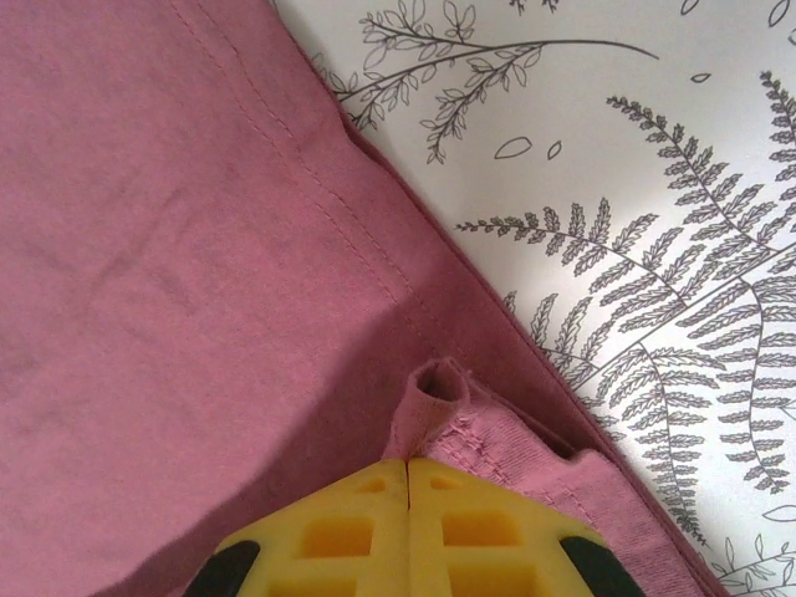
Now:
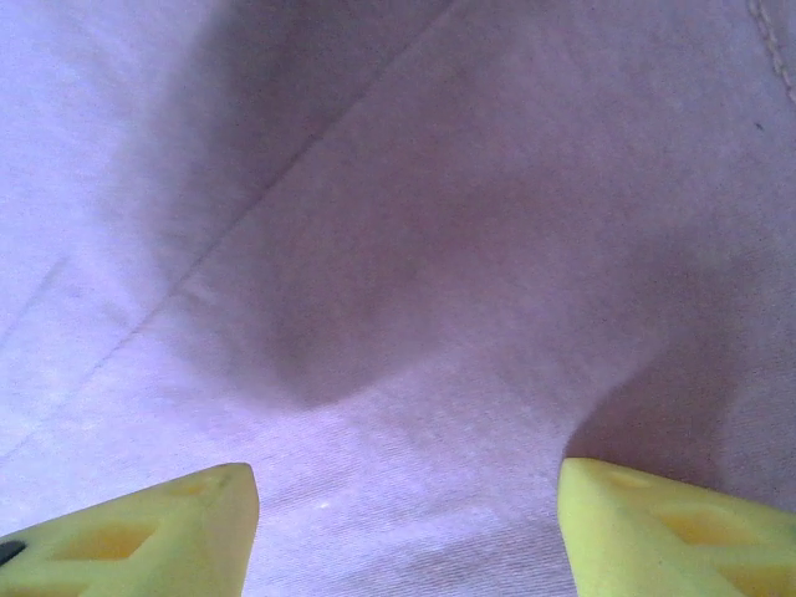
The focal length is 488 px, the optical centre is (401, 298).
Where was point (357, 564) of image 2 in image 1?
out of view
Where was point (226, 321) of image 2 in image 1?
out of view
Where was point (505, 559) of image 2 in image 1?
out of view
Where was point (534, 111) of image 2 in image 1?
out of view
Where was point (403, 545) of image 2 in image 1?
out of view
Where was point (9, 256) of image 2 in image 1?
out of view
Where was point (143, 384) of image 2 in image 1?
out of view
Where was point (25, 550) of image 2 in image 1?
on the gripper
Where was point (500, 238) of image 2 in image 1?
out of view
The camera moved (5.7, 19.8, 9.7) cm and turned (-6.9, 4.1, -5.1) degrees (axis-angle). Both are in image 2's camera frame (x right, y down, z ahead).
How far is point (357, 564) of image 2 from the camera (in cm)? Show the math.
Same point in image 1: out of view, so can't triangulate
Estimated depth ≈ 12.2 cm
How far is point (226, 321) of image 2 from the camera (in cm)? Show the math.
Same point in image 1: out of view, so can't triangulate
Estimated depth ≈ 10.7 cm
